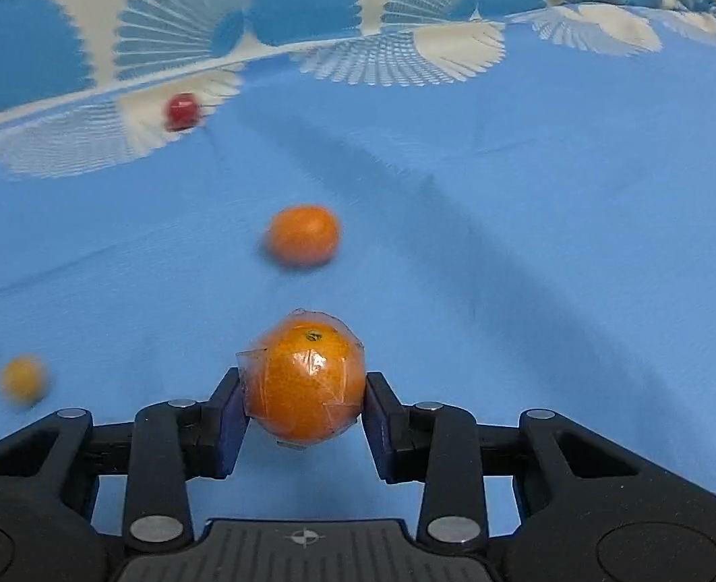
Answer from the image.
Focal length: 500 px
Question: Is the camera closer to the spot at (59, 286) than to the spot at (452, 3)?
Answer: Yes

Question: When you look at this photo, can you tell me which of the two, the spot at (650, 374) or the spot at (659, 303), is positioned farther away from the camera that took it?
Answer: The spot at (659, 303)

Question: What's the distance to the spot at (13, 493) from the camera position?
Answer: 5.5 cm

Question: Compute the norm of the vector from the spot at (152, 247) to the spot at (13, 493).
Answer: 25.6 cm

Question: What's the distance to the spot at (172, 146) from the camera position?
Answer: 36.9 cm

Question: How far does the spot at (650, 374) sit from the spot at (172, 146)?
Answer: 36.3 cm

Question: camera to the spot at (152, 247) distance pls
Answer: 29.3 cm

